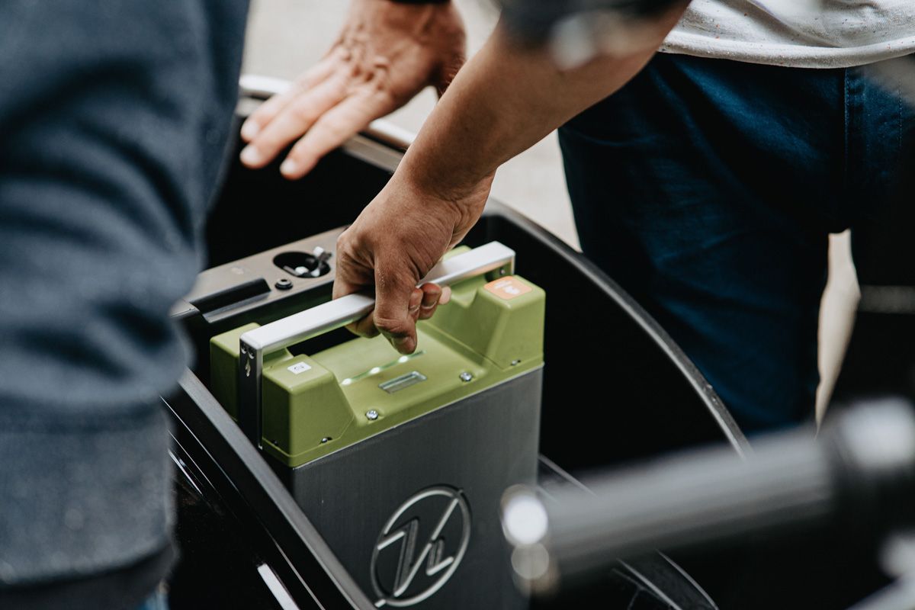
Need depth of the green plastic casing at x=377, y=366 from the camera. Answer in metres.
About 1.122 m from the camera.
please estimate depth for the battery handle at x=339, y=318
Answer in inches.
Roughly 42.1 in.
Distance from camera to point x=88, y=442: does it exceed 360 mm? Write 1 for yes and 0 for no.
1
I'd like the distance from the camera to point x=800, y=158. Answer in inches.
That's 45.9 in.
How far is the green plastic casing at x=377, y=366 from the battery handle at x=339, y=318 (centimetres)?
I'd say 6.7 cm.
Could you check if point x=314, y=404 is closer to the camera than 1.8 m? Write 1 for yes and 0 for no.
1
